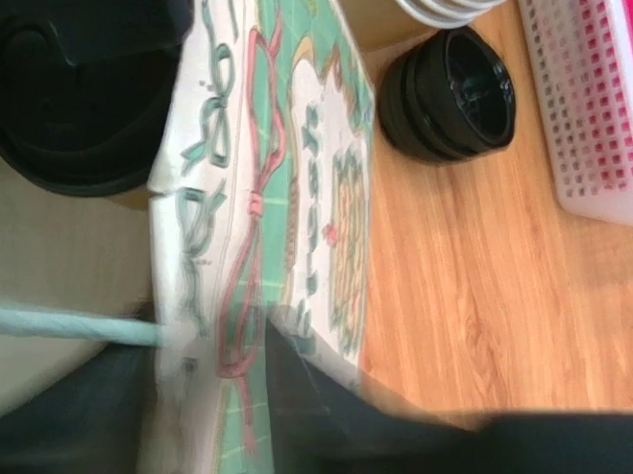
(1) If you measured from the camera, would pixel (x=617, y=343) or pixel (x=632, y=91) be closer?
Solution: pixel (x=632, y=91)
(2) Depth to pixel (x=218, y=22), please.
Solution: about 12.8 centimeters
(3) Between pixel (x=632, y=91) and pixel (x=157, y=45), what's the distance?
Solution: about 42.1 centimeters
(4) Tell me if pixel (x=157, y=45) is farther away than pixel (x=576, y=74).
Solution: no
